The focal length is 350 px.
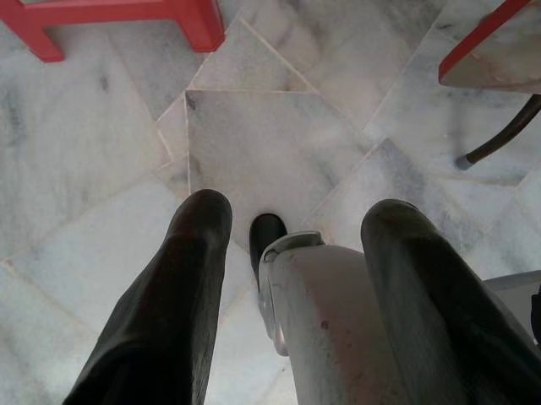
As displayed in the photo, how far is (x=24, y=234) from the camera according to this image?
2.039 feet

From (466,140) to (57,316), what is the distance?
0.833 metres

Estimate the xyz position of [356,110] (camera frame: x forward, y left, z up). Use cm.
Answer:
(65.0, -15.8, 17.5)

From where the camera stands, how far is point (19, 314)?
62.2cm

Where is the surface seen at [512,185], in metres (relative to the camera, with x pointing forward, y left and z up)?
(0.668, -0.469, 0.036)

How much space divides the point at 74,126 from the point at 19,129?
10.0 cm

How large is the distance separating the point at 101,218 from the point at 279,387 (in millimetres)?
453

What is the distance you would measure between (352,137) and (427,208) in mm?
198

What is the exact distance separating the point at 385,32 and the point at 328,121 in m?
0.207

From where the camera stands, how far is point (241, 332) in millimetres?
637

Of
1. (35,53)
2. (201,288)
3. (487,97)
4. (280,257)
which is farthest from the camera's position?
(487,97)

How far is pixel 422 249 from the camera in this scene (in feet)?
0.245

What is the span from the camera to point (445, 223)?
0.662m

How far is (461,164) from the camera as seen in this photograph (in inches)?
25.91

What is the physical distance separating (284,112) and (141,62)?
0.277m

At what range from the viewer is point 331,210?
0.649 m

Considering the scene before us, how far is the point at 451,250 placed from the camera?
7.6cm

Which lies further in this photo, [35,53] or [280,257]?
[35,53]

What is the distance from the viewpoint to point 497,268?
669 mm

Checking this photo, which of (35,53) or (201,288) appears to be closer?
(201,288)

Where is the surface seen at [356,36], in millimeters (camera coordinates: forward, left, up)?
(651, -159, 318)

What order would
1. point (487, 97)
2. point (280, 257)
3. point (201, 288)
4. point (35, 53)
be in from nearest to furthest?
point (201, 288)
point (280, 257)
point (35, 53)
point (487, 97)
